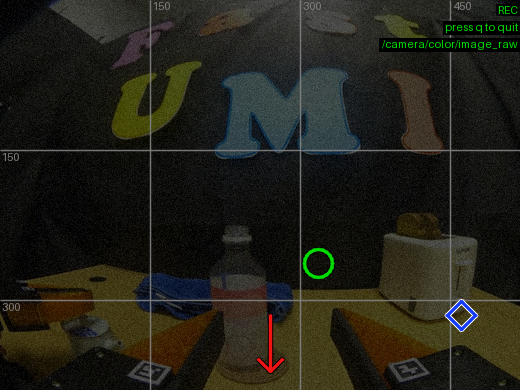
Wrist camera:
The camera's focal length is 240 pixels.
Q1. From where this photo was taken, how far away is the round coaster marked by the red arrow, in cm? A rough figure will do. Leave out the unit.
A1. 19

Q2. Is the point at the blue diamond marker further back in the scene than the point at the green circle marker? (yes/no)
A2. no

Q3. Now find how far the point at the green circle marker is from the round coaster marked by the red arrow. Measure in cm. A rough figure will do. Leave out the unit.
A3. 35

